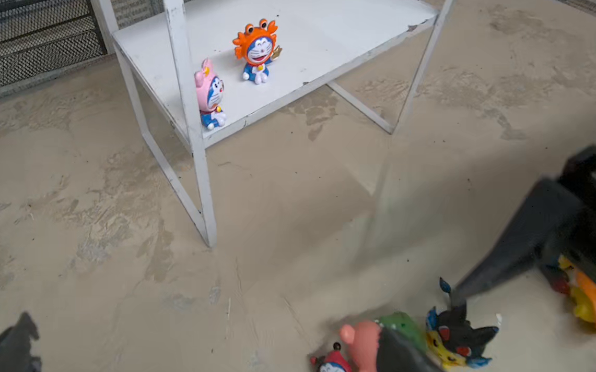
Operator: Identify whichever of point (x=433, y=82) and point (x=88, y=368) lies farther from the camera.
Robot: Point (x=433, y=82).
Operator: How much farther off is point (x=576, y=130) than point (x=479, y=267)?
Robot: ~31.6 centimeters.
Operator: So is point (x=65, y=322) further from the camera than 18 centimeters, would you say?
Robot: Yes.
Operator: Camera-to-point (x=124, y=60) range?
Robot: ~37.7 centimeters.
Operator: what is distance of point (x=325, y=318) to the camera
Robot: ~37.4 centimeters.
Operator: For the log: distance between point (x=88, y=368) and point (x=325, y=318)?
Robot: ~23.5 centimeters.
